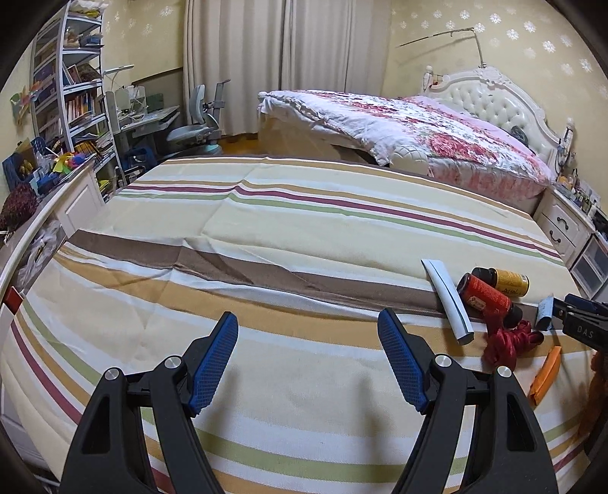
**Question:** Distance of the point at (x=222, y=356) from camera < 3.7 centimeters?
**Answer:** No.

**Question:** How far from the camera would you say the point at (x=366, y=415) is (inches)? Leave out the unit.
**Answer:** 4.3

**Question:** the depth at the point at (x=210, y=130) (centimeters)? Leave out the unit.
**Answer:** 171.0

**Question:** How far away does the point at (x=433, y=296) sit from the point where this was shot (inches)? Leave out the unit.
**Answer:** 6.8

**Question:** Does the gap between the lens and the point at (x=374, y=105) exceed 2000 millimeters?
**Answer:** No.

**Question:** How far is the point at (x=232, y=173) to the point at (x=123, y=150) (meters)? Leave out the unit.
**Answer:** 1.756

